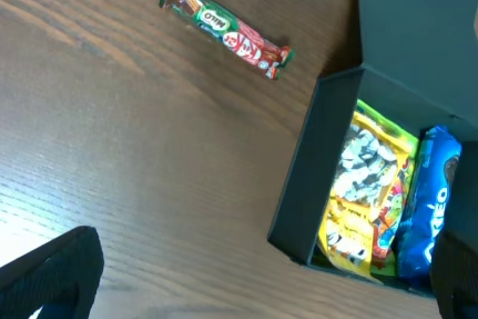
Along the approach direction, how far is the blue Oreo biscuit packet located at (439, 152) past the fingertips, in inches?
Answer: 11.0 in.
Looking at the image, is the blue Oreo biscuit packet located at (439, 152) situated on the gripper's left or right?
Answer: Right.
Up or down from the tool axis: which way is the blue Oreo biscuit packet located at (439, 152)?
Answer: Down.
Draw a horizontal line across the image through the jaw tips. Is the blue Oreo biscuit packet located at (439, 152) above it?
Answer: Yes.
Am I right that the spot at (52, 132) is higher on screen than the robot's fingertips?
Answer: Yes.
